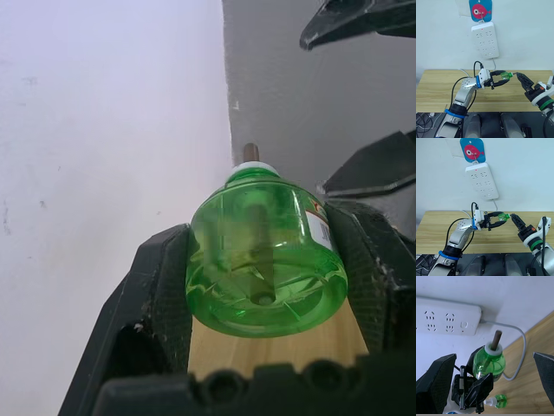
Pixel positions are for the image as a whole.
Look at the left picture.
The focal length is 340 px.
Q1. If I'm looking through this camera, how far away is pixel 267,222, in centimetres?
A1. 8.8 cm

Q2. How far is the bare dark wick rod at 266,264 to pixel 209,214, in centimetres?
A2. 2.5 cm

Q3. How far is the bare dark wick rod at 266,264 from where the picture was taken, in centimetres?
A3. 8.4 cm

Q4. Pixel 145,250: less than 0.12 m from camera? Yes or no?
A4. yes

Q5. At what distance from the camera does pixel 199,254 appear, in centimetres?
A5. 9.1 cm

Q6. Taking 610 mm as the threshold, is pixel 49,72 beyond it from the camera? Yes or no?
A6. no

